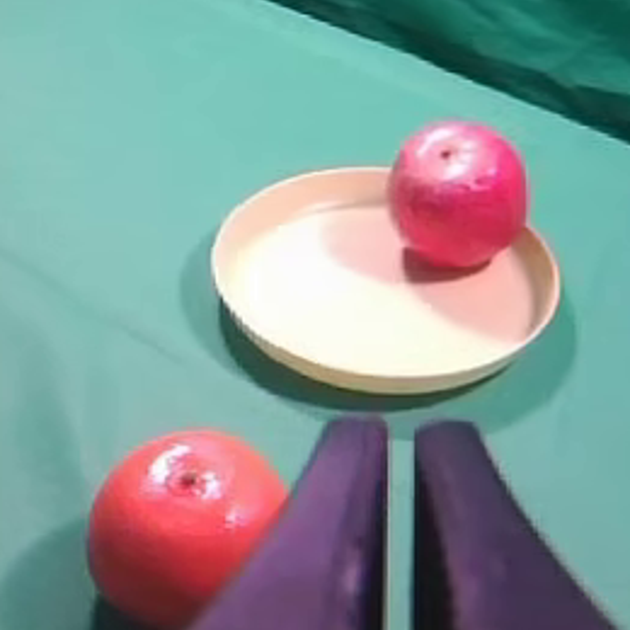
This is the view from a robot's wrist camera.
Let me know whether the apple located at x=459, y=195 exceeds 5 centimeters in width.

yes

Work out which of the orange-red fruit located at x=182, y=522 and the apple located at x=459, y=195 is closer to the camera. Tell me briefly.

Should be the orange-red fruit.

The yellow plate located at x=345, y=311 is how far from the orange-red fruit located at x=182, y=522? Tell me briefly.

Looks like 23.0 centimeters.

